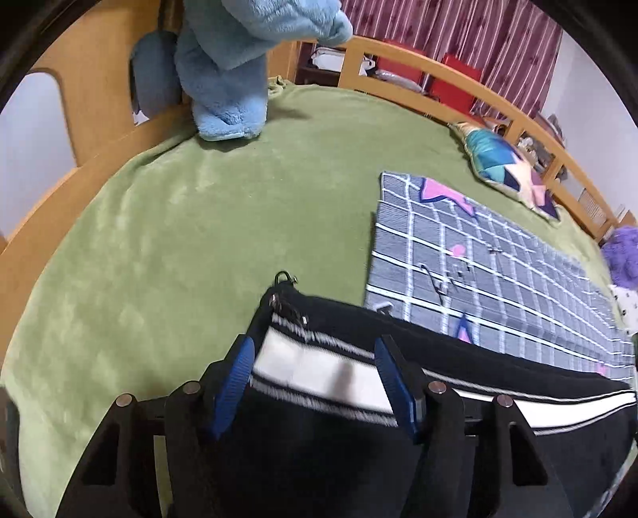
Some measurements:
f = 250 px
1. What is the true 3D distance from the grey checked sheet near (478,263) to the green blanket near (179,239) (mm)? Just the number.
329
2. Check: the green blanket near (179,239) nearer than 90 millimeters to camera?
no
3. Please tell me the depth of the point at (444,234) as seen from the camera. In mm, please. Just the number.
260
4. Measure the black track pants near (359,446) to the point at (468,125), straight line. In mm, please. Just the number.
872
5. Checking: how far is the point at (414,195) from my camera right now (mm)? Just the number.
329
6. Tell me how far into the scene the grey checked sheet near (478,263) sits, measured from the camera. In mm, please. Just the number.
246
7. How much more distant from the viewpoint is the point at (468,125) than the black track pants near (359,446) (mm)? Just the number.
439
